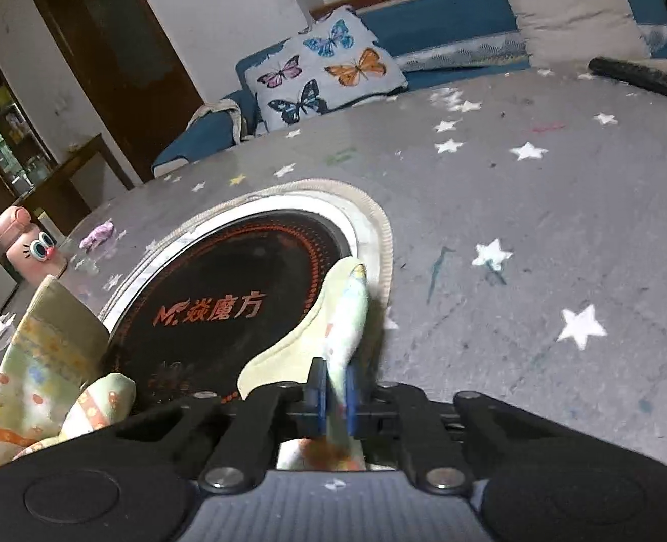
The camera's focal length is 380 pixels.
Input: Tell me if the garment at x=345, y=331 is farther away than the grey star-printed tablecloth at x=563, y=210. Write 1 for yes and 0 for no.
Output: 0
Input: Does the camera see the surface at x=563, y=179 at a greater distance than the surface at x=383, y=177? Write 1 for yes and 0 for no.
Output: 0
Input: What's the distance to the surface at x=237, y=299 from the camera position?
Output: That's 26 centimeters.
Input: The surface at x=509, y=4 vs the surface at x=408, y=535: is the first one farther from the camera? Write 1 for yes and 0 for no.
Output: 1
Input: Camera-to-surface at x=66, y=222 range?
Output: It's about 231 centimeters away.
